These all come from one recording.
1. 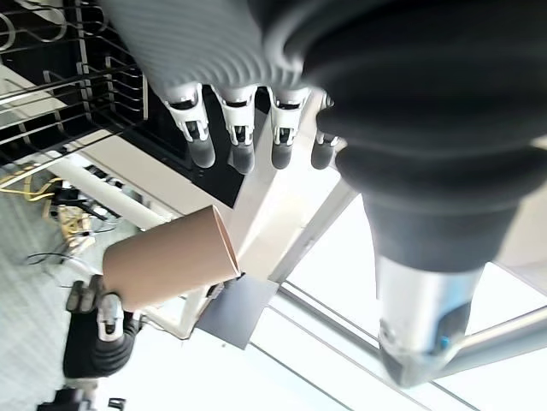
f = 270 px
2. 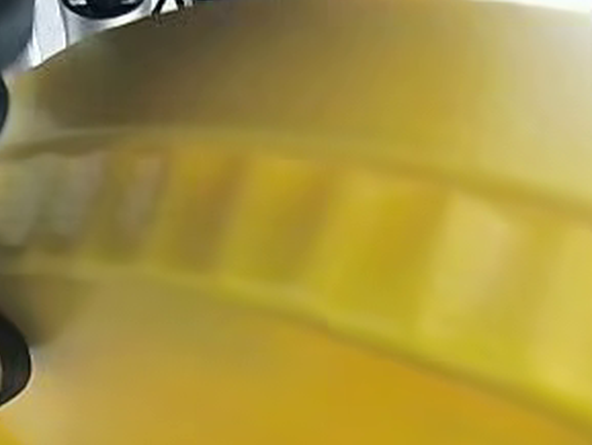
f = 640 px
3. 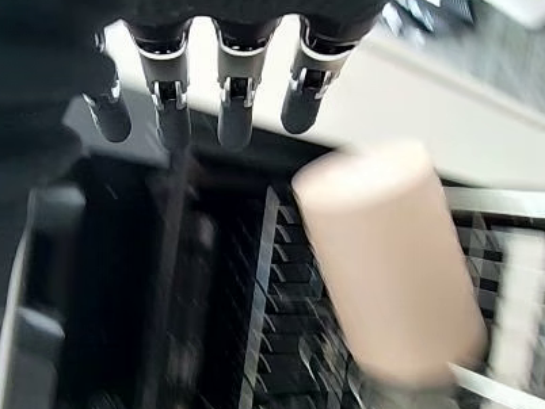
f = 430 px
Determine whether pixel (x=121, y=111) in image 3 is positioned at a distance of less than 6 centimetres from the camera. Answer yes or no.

No

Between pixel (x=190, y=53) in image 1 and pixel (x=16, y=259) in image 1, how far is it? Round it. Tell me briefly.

Somewhere around 141 centimetres.

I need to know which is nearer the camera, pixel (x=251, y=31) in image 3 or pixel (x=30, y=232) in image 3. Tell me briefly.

That would be pixel (x=251, y=31) in image 3.

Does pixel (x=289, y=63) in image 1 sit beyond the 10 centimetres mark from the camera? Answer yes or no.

No

